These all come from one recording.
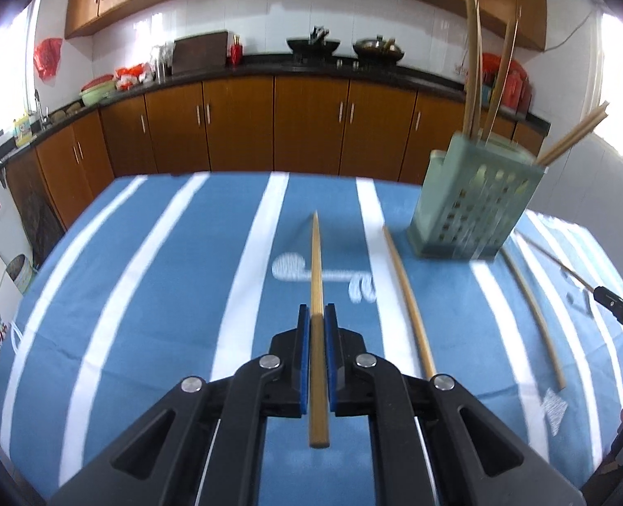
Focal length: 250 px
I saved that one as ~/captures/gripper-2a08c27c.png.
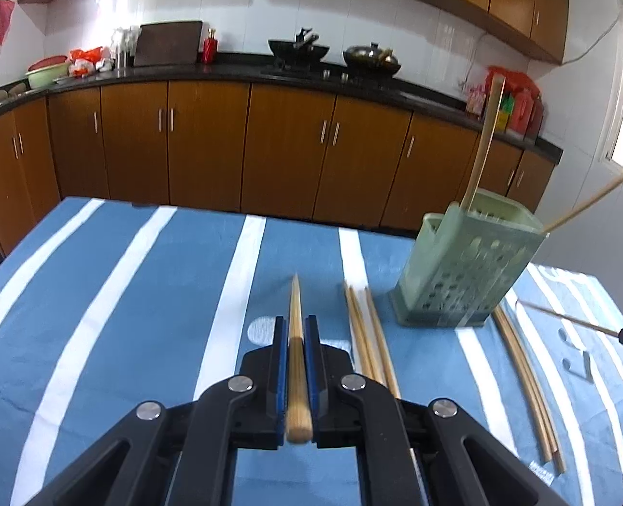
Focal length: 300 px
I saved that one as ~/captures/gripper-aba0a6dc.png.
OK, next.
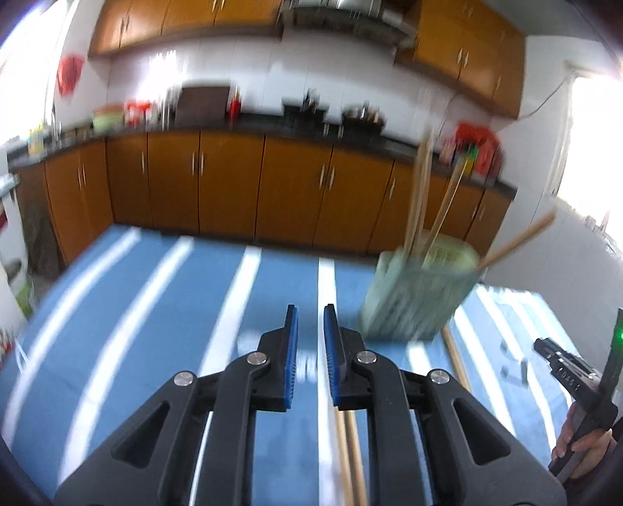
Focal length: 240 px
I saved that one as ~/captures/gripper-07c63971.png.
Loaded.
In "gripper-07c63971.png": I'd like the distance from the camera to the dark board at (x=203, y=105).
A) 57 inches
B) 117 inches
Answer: A)
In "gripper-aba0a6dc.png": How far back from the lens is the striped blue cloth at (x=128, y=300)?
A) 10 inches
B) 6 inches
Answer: A)
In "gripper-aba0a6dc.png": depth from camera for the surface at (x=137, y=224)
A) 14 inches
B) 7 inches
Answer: A)
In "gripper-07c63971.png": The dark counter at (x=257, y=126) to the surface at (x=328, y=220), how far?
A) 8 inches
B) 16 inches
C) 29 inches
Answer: C)
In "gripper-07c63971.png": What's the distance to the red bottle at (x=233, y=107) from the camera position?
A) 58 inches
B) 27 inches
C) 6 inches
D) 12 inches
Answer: A)
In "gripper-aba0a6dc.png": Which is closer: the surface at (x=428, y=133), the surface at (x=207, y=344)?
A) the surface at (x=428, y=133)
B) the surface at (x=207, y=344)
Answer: B)
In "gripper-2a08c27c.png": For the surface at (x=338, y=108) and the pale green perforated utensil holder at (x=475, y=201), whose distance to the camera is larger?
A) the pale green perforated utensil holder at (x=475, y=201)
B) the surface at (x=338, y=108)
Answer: B)
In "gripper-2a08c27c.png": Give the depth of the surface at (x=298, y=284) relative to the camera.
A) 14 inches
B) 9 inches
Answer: B)
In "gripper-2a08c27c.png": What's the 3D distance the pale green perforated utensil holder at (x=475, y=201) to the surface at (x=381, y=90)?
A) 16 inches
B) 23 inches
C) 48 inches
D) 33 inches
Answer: C)
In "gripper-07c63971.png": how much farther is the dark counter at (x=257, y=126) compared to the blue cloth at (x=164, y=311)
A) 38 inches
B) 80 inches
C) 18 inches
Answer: A)
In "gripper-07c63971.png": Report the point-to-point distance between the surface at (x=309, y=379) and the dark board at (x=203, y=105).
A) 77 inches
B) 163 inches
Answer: A)
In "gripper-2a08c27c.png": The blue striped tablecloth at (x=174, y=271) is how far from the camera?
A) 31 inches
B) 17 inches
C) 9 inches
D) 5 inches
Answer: C)
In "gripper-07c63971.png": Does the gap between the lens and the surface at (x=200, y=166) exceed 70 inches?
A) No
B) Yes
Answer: A)
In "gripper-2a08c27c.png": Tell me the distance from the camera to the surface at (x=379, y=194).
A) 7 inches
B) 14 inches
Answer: B)
